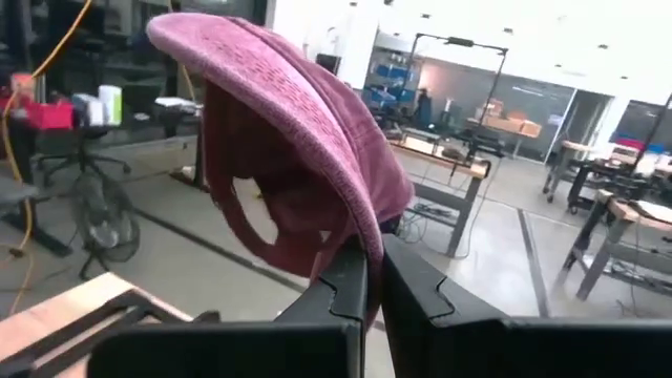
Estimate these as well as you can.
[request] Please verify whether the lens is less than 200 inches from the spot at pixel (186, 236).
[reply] yes
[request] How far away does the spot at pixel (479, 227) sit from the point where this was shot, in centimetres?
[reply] 368.7 centimetres, roughly.
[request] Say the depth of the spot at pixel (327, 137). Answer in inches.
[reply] Somewhere near 3.5 inches.
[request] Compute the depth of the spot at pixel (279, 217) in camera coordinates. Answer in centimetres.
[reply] 13.6 centimetres.
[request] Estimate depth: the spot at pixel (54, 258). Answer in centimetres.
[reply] Estimated at 210.2 centimetres.
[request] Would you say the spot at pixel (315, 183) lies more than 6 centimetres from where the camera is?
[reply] yes
